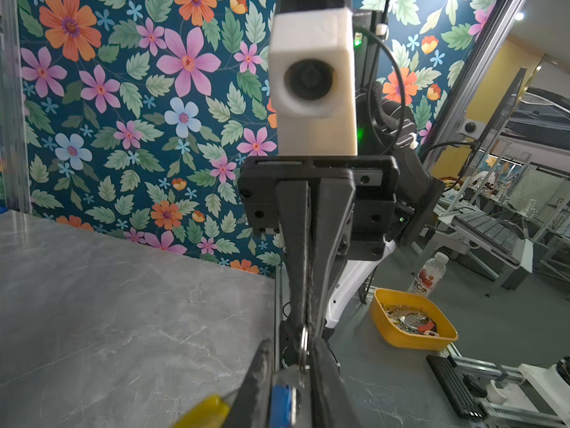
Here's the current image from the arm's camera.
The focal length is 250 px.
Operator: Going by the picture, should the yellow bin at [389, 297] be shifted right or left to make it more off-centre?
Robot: right
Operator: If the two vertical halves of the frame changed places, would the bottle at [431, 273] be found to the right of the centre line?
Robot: no
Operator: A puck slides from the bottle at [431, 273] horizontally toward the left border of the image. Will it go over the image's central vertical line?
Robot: yes
